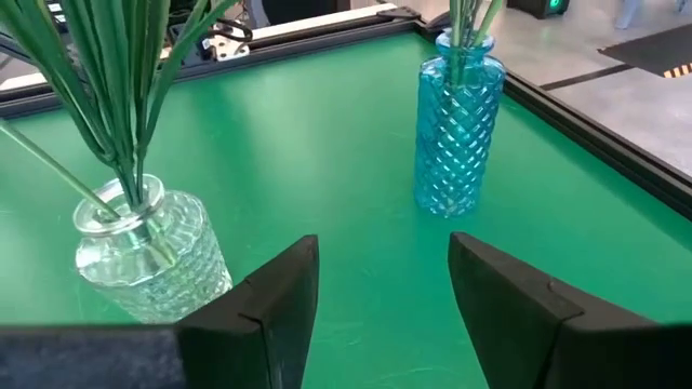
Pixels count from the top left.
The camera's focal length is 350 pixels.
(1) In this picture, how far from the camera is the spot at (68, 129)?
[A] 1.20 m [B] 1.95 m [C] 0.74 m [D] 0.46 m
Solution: D
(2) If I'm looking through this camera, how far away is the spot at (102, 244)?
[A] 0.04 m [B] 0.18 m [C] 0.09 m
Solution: B
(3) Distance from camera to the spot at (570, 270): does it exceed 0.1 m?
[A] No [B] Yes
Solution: B
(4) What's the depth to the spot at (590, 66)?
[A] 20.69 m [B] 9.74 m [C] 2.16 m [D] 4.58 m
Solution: C
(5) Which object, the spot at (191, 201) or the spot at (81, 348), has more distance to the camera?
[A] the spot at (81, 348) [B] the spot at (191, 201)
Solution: B
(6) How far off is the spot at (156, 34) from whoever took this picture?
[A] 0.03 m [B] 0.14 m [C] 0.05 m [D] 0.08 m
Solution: B
